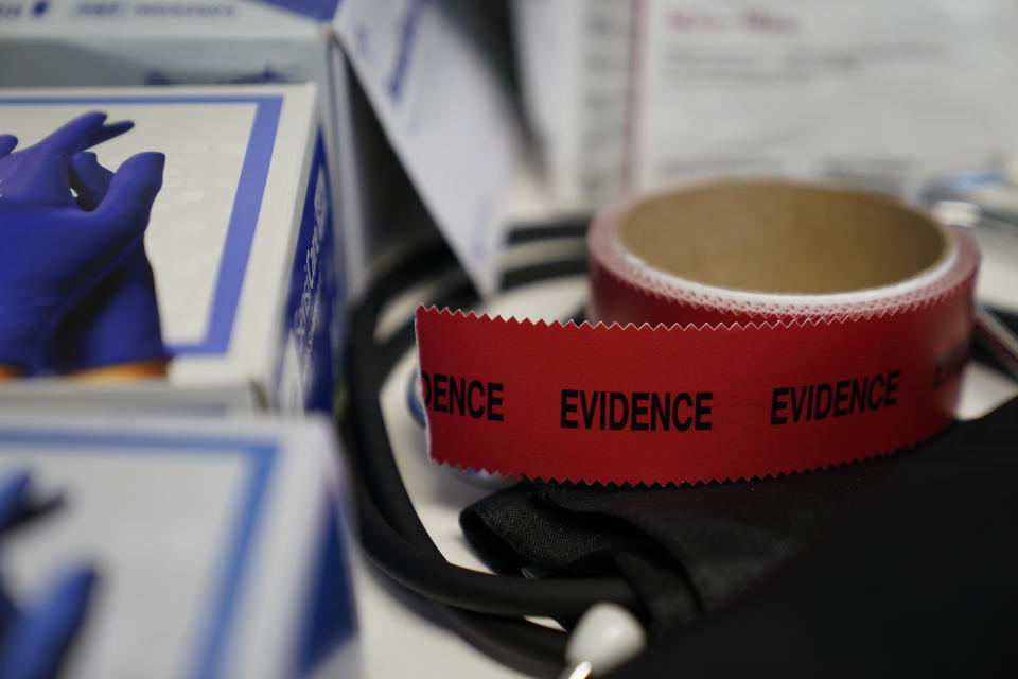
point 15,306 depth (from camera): 9.5 in
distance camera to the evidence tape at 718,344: 10.4 in
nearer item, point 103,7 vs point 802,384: Point 802,384
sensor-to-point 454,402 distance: 10.9 in
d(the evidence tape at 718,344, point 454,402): 2.3 in
